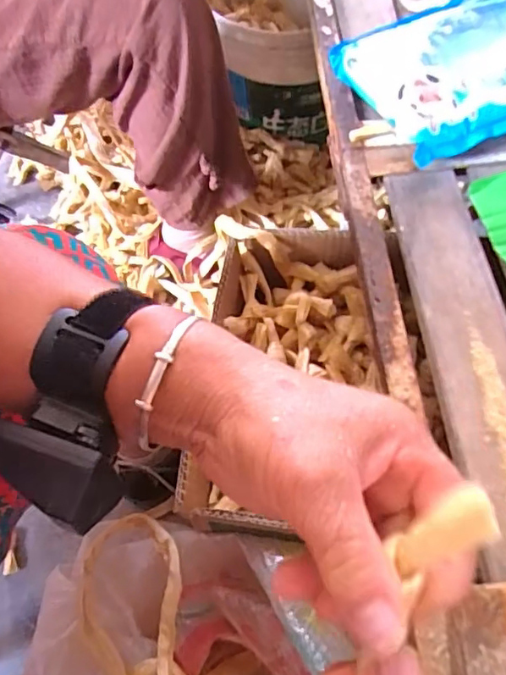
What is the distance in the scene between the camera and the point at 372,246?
0.41m

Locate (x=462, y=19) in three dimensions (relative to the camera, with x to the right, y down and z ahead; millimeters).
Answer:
(190, -284, 475)

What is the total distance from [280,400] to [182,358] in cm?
4.7

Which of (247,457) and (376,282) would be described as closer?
(247,457)

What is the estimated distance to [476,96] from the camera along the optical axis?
447 mm

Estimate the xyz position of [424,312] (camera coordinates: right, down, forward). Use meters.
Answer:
(0.123, -0.017, 0.373)

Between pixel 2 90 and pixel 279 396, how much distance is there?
1.699 ft

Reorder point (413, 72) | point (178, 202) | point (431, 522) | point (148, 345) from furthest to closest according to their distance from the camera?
point (178, 202), point (413, 72), point (148, 345), point (431, 522)

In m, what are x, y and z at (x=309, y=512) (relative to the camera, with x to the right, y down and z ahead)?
(0.020, 0.059, 0.178)

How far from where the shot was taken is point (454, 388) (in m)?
0.34

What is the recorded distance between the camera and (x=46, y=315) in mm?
242

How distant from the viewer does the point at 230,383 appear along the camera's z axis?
0.21 metres

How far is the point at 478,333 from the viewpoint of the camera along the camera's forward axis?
0.36 metres

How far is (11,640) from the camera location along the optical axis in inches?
24.93

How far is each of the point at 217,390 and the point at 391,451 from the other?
71mm

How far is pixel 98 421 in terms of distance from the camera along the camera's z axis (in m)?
0.24

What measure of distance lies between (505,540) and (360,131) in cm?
34.4

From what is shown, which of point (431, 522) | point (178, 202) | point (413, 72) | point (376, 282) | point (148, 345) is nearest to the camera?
point (431, 522)

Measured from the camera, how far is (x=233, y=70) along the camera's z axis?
2.462ft

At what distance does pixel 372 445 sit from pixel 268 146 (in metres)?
0.71

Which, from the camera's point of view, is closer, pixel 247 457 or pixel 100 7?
pixel 247 457

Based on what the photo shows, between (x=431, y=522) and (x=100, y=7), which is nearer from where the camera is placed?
(x=431, y=522)

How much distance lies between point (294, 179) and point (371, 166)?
36.4cm
